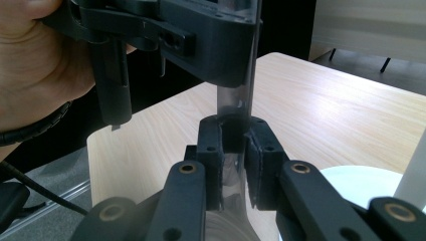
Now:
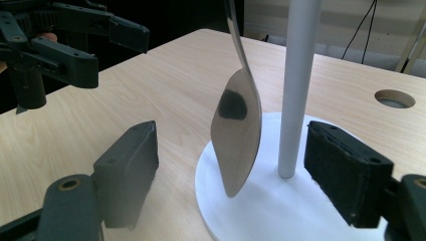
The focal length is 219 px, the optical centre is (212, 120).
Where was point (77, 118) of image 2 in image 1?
[161, 142]
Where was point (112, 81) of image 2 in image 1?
[188, 106]
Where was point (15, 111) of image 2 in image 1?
[111, 128]
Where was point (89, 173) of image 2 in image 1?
hidden
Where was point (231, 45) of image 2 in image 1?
[305, 74]
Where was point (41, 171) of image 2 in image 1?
[135, 191]
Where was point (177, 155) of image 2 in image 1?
hidden
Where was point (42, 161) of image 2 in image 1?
[135, 181]
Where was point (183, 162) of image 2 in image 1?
hidden
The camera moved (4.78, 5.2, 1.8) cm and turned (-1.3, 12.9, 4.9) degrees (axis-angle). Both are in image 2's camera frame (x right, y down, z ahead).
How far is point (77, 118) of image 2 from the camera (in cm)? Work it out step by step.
Same point in image 1: (161, 142)
Lens distortion: small
With the camera's turn undone = (161, 142) rotated by (1.3, -12.9, -4.9) degrees = (108, 145)
Shift in x = 108 − 77 = 31 px
Pixels from centre = 108 − 212 = -104 px
Depth = (focal length × move right − pixels from centre × move ahead) / shift = (219 × 4.78 − (-104) × 1.8) / 31 = (1046.82 − (-187.2)) / 31 = 1234.02 / 31 = 39.8 cm
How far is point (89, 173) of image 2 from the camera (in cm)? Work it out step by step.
Same point in image 1: hidden, so can't triangulate
Depth ≈ 29.3 cm
